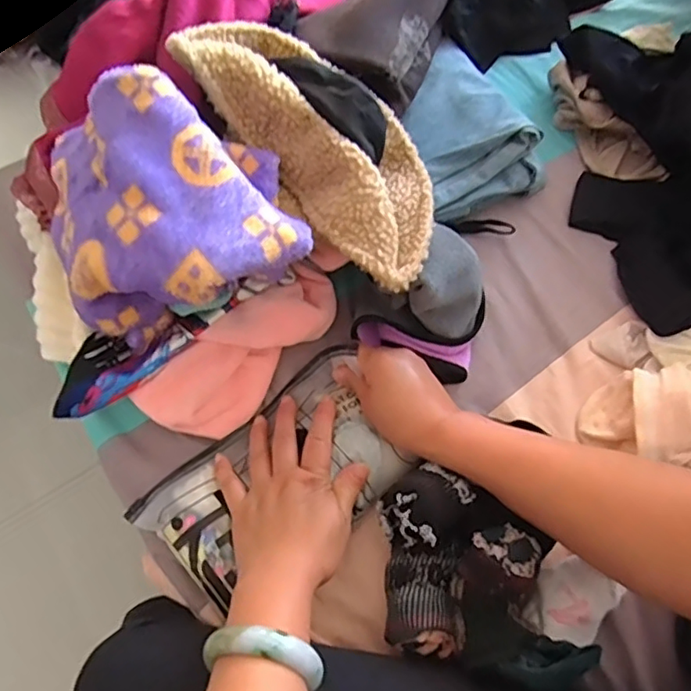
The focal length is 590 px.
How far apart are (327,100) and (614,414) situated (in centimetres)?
35.8

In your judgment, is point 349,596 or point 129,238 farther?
point 349,596

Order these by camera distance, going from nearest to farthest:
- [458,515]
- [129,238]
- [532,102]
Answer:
[129,238] → [458,515] → [532,102]

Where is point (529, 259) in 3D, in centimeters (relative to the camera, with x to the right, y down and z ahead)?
(18.5, -8.6, 59.4)

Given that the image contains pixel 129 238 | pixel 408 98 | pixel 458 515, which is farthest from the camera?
pixel 408 98

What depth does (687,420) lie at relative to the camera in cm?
46.7

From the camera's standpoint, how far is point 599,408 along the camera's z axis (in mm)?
522

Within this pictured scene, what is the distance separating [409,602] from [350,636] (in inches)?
3.07

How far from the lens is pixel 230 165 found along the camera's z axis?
426mm

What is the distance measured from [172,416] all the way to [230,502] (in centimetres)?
9.3

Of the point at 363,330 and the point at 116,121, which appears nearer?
the point at 116,121

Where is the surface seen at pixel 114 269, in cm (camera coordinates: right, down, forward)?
(-16.2, -5.4, 41.4)

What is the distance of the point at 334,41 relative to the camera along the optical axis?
569 mm

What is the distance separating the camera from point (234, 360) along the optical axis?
0.532m

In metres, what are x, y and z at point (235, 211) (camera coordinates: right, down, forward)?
(-0.077, -0.094, 0.414)

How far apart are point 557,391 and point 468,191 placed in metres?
0.213

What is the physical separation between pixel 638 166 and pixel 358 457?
44.7cm

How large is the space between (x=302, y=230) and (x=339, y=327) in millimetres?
150

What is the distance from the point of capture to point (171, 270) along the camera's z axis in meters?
0.400

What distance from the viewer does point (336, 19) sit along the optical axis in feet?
1.908

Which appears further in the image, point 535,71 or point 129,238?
point 535,71

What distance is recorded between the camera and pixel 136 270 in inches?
15.94

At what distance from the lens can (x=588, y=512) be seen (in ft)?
1.248
